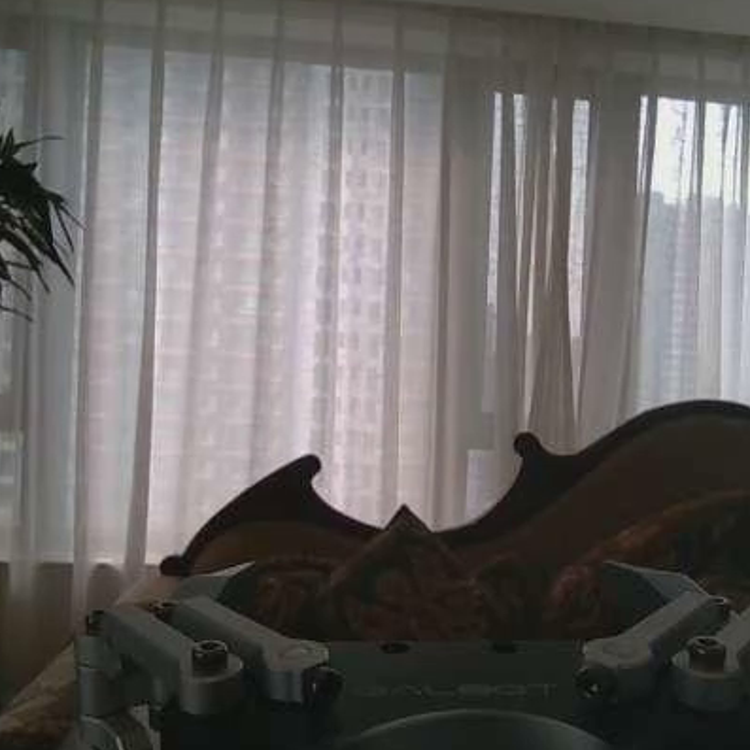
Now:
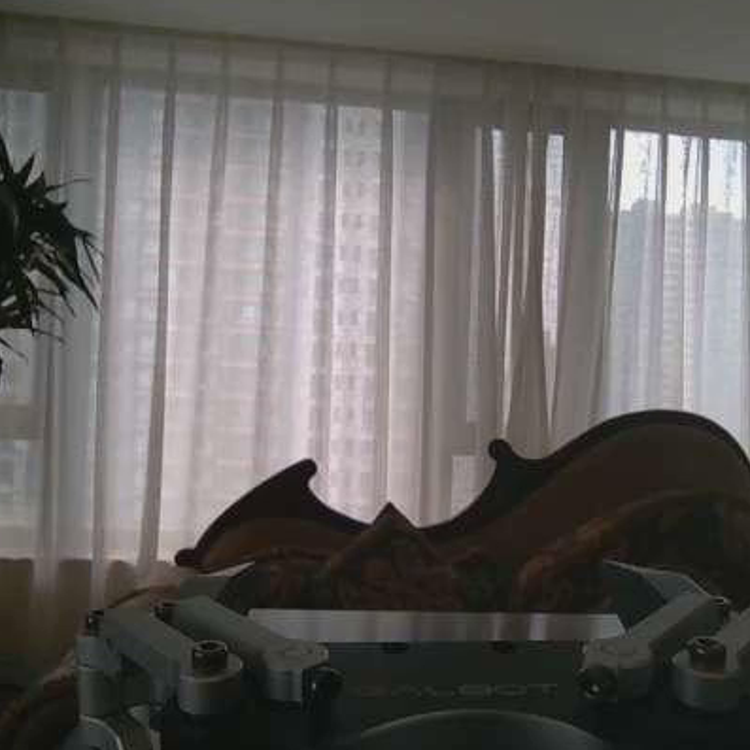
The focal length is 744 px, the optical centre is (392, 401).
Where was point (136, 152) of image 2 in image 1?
[122, 118]
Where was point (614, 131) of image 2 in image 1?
[646, 96]
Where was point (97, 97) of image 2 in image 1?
[78, 56]
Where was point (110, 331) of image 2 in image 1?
[92, 312]
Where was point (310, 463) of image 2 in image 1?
[313, 459]
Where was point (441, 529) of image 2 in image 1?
[460, 534]
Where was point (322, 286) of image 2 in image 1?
[326, 264]
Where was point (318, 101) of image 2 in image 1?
[322, 61]
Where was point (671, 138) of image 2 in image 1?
[708, 105]
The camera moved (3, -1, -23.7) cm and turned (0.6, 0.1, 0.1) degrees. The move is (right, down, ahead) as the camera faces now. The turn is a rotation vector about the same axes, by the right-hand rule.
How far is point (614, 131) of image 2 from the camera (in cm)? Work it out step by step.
In image 1: (646, 96)
Lens distortion: small
With the camera's turn undone = (646, 96) rotated by (-0.6, -0.1, -0.1) degrees = (643, 105)
Shift in x = 643 - 614 = 29 px
Pixels from centre = 643 - 392 = 251 px
Depth = (focal length * move right - pixels from centre * move ahead) / shift = (744 * 3 - 251 * (-23.7)) / 29 = (2232 - (-5948.7)) / 29 = 8180.7 / 29 = 282.1 cm
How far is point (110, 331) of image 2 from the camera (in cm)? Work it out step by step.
In image 1: (92, 312)
Lens distortion: small
With the camera's turn undone = (92, 312) rotated by (-0.6, -0.1, -0.1) degrees = (91, 320)
Shift in x = 91 - 110 = -19 px
Pixels from centre = 91 - 392 = -301 px
Depth = (focal length * move right - pixels from centre * move ahead) / shift = (744 * 3 - (-301) * (-23.7)) / (-19) = (2232 - 7133.7) / (-19) = -4901.7 / (-19) = 258.0 cm
